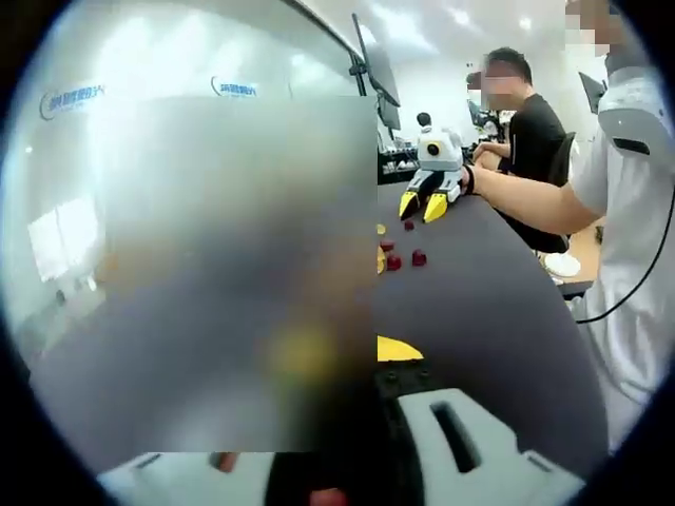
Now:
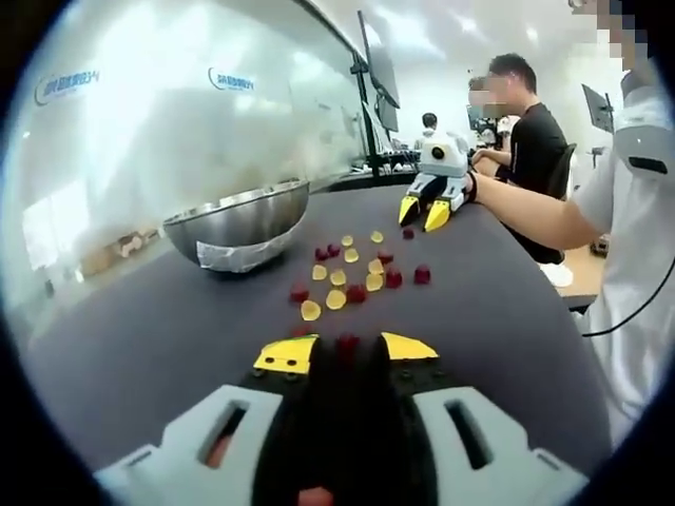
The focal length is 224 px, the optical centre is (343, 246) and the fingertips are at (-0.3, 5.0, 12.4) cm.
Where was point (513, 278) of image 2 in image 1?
[507, 266]
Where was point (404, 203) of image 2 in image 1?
[404, 198]
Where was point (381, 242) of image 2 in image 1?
[384, 234]
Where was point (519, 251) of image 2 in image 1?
[514, 238]
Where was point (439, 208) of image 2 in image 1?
[436, 200]
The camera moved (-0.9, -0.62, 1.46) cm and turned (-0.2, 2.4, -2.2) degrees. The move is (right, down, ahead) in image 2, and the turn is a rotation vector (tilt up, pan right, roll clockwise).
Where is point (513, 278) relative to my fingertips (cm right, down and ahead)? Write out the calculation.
Same point in image 1: (507, 266)
Lens distortion: too large to triangulate
Depth ≈ 15.5 cm
Right of the camera ≈ 15.0 cm
Down from the camera ≈ 2.9 cm
From the fingertips = (right, down, depth) - fingertips = (15.0, 2.9, 15.5) - (-0.3, 5.0, 12.4) = (15.3, -2.1, 3.1) cm
Is that point where the fingertips would close? no
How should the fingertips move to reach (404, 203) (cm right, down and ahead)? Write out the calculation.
Same point in image 1: (404, 198)
Lens distortion: small
Without the rotation = (404, 198) rotated by (0.2, -2.4, 2.2) degrees = (396, 200)
Parallax in x = 396 - 404 = -8 px, too small to triangulate
Depth ≈ 33.3 cm
Right of the camera ≈ 9.4 cm
Down from the camera ≈ -6.6 cm
From the fingertips = (right, down, depth) - fingertips = (9.4, -6.6, 33.3) - (-0.3, 5.0, 12.4) = (9.7, -11.6, 20.9) cm
Is that point where the fingertips would close? no
